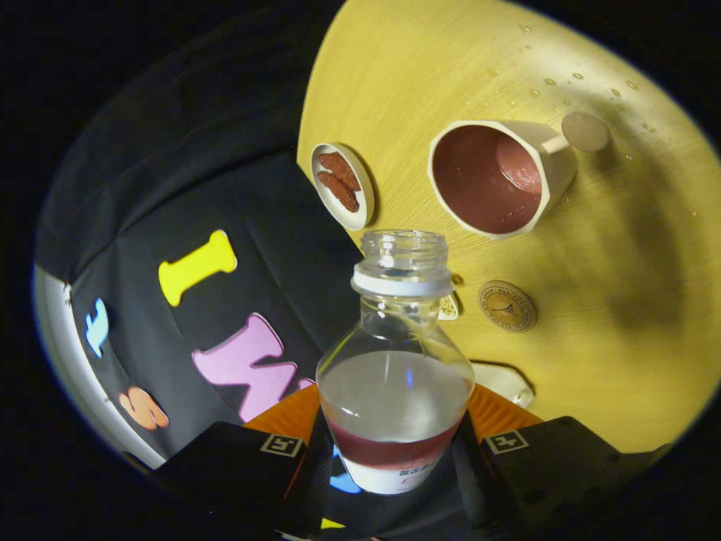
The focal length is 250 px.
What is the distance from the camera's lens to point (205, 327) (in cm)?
61.2

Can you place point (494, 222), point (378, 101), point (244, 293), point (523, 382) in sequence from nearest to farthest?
point (494, 222) → point (378, 101) → point (523, 382) → point (244, 293)

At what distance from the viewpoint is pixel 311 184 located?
82.5 cm

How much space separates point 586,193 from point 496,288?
19.6 centimetres

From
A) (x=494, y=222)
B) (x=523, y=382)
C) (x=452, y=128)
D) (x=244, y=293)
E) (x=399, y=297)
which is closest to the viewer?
(x=399, y=297)

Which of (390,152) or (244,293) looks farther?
(244,293)

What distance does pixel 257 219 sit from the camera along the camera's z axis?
2.460 ft

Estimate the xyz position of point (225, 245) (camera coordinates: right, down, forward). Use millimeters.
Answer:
(-437, -96, 707)

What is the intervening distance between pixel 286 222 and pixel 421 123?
1.969 ft

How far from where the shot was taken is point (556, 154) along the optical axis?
92 millimetres

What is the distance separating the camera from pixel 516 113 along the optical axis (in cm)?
14.0

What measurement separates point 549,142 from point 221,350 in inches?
31.53

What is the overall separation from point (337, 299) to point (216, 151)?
30.26 inches

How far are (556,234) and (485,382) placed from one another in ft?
0.97

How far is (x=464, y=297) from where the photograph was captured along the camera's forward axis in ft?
1.25

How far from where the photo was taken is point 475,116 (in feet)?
0.59

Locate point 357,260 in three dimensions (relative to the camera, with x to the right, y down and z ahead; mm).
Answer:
(-9, -35, 738)

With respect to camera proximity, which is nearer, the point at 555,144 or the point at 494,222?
the point at 555,144

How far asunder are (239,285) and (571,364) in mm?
800

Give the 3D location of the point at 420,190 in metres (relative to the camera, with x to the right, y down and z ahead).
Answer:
(0.082, -0.130, 0.322)

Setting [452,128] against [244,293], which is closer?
[452,128]

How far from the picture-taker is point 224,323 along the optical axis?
625 mm

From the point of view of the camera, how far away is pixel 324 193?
0.54 metres
